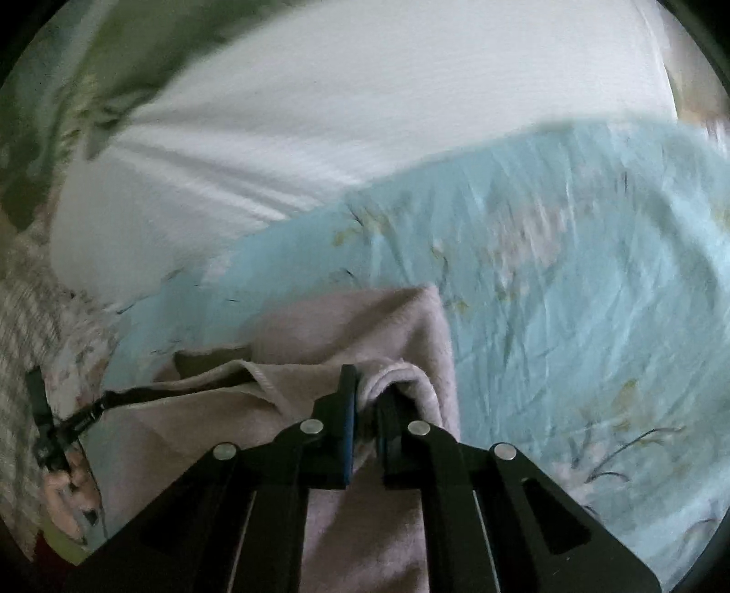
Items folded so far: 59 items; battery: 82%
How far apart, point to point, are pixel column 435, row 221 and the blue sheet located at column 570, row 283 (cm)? 13 centimetres.
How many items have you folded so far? 59 items
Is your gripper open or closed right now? Mostly closed, with a small gap
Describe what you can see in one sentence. My black gripper is at a soft, pale pinkish-grey piece of fabric lying on a blue floral sheet, with white fabric behind it and a person's hand on another gripper at the left.
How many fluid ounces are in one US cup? 8 fluid ounces
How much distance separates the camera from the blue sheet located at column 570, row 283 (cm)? 15 centimetres.
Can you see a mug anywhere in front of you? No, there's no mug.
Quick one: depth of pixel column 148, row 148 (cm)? 26 centimetres.
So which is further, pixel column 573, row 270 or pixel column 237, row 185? Pixel column 237, row 185.
